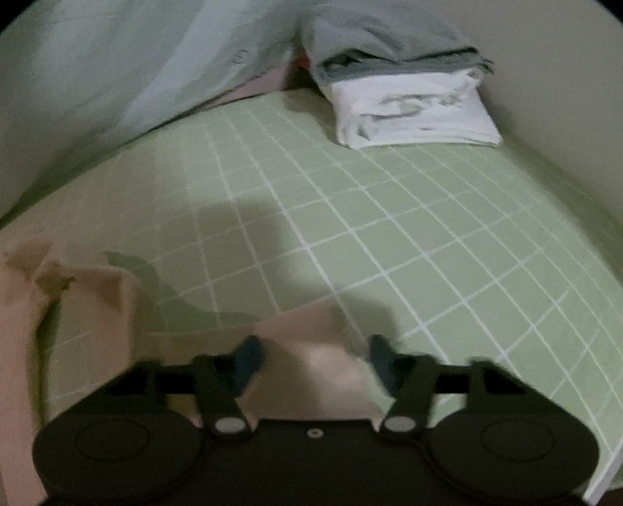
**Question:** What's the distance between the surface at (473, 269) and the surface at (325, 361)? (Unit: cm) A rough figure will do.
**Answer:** Best guess: 12 cm.

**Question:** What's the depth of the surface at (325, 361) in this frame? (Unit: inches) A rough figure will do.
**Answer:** Maybe 6 in.

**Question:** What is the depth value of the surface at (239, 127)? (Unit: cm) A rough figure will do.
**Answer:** 34 cm, roughly.

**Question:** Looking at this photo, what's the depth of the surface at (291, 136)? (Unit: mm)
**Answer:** Approximately 313 mm.

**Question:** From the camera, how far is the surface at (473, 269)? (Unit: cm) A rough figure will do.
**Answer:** About 18 cm.

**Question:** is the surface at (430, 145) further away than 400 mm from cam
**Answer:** no

